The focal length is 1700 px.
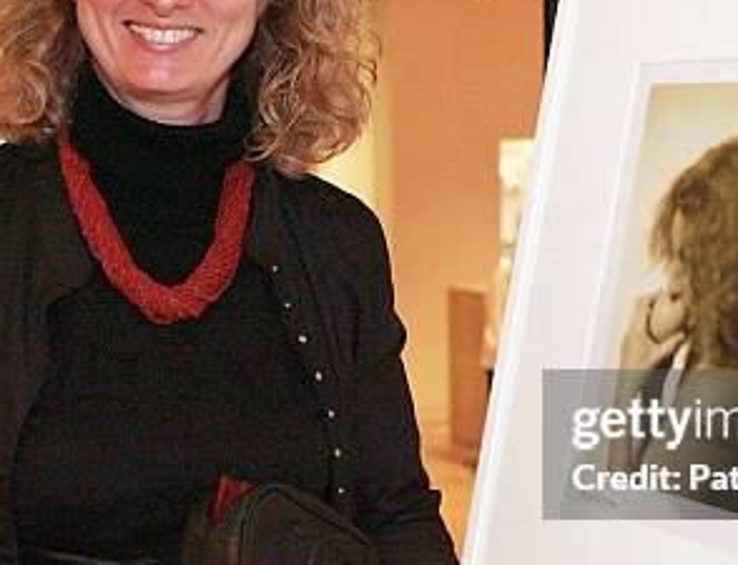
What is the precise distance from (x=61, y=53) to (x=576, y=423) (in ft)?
2.32

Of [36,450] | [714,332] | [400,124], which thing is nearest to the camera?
[714,332]

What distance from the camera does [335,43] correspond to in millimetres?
1703

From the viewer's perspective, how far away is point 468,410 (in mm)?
8389

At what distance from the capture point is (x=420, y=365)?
30.3 feet

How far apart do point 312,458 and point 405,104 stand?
7413mm

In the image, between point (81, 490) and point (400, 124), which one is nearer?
point (81, 490)

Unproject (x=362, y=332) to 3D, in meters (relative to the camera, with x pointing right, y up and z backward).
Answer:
(-0.01, -0.05, -1.65)

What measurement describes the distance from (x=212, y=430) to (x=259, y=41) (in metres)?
0.42

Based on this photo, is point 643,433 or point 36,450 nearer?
point 643,433

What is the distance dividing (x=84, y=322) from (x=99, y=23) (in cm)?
27

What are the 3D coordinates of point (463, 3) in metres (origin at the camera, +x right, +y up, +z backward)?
(0.50, 1.48, -9.00)

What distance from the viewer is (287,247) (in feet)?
5.29

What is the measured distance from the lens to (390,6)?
8.89m

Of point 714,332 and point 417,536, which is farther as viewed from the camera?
point 417,536

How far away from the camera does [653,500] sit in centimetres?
112

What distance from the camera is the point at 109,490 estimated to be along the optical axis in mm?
1487

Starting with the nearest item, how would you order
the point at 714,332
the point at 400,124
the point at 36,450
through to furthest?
the point at 714,332, the point at 36,450, the point at 400,124

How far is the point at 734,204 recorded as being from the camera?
1.11 m

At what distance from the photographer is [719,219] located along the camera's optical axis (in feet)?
3.68

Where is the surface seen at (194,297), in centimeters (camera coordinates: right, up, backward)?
(-16, -1, -154)

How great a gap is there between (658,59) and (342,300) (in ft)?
1.77

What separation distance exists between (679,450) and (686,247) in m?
0.14
